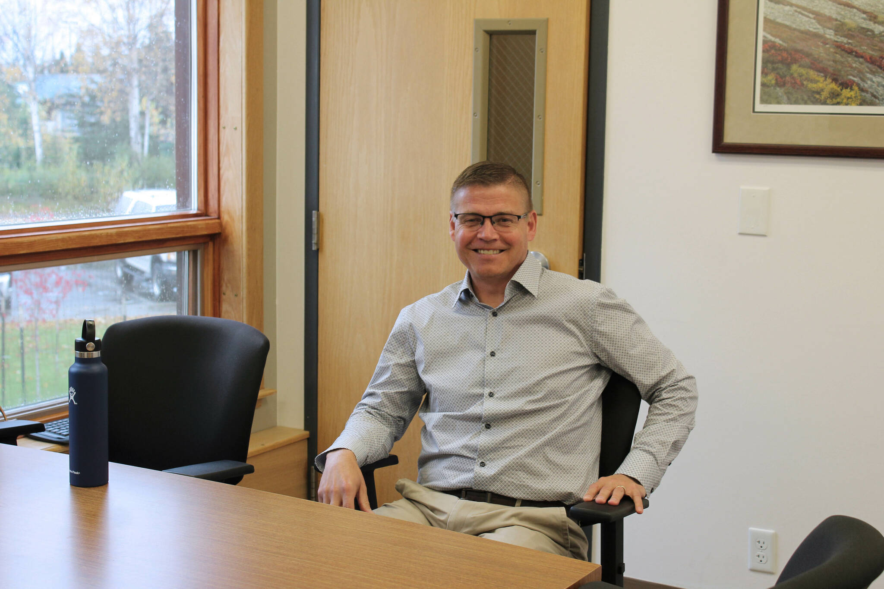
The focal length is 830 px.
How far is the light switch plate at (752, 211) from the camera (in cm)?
233.6
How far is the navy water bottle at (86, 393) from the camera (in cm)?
133.4
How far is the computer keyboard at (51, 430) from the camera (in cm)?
223.0
